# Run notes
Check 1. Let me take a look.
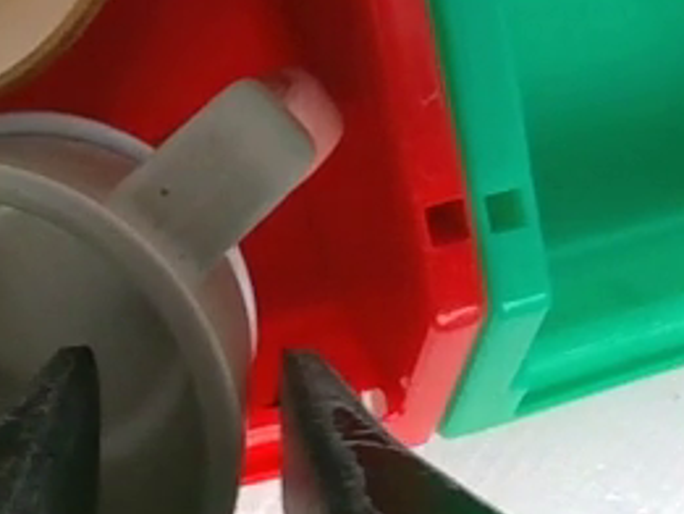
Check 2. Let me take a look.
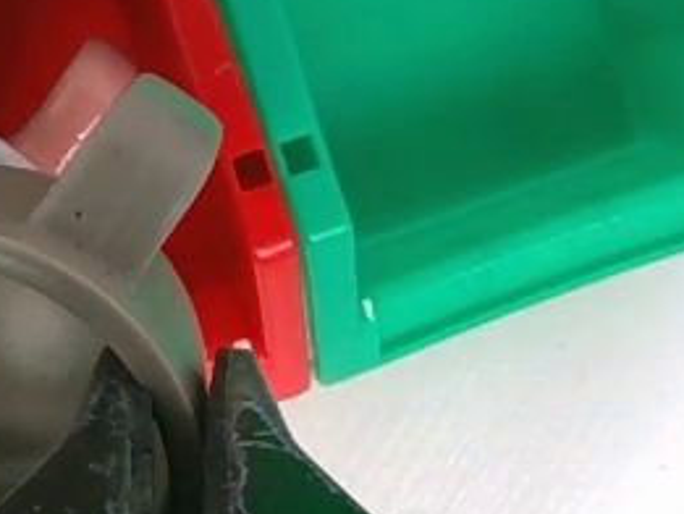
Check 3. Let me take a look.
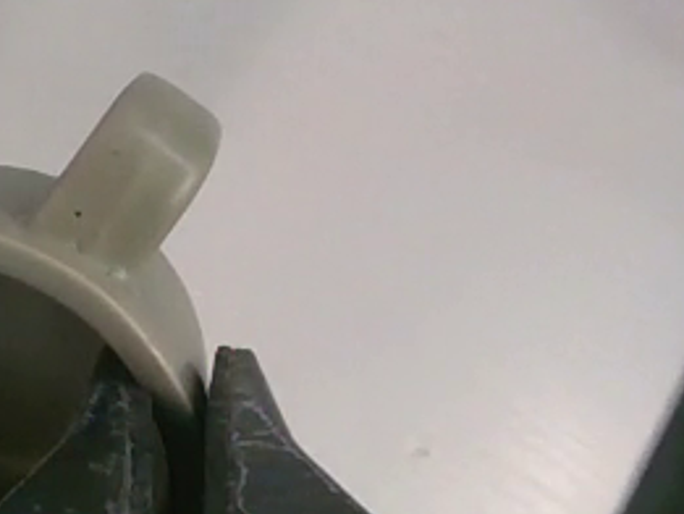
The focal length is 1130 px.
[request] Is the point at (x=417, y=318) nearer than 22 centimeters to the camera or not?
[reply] No
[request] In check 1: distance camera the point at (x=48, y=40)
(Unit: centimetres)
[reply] ~12.9 centimeters
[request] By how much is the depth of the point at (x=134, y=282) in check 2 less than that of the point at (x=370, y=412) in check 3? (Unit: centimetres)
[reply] 25.9 centimeters
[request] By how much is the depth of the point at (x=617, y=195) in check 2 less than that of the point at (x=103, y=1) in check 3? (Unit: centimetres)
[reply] 12.3 centimeters
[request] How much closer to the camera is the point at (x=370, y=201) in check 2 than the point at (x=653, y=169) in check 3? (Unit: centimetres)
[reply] 14.1 centimeters
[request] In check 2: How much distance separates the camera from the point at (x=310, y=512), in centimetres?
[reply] ~9.0 centimeters
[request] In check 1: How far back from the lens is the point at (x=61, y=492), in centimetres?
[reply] ~10.1 centimeters
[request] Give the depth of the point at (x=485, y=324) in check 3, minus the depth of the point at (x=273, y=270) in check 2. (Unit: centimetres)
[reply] 18.0 centimeters
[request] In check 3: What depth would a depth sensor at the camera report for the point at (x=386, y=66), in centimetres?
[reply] ~42.2 centimeters
